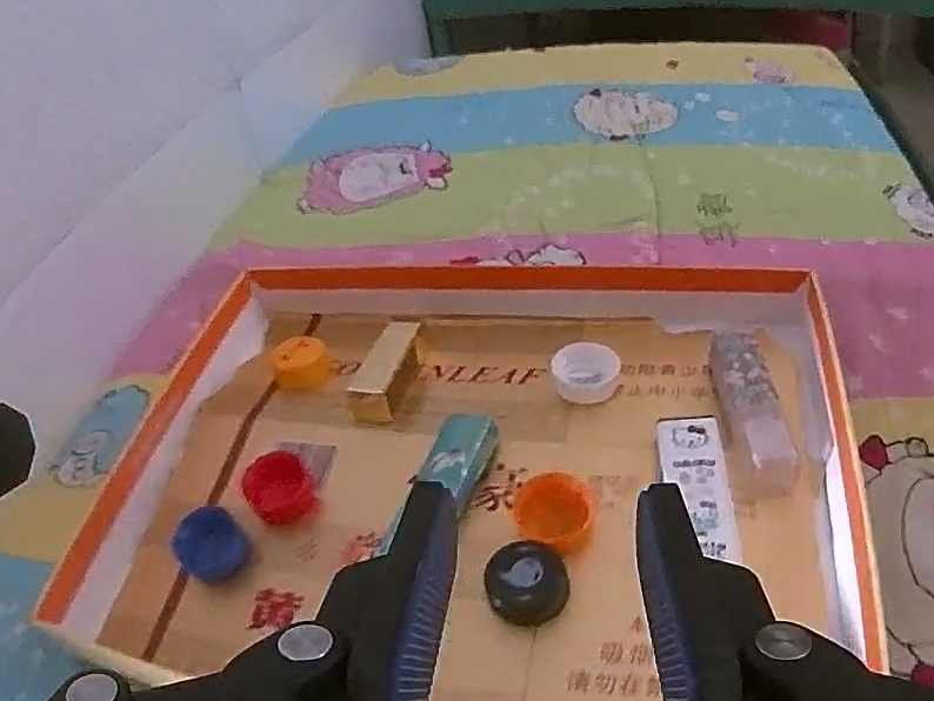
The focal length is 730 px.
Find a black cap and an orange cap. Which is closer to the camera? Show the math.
Black cap: at (527, 583), depth ~ 24.0 cm
Orange cap: at (554, 511), depth ~ 26.9 cm
Depths: 24.0 < 26.9
Closer to the camera: black cap
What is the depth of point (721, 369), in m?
0.308
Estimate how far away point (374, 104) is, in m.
0.659
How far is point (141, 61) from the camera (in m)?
0.408
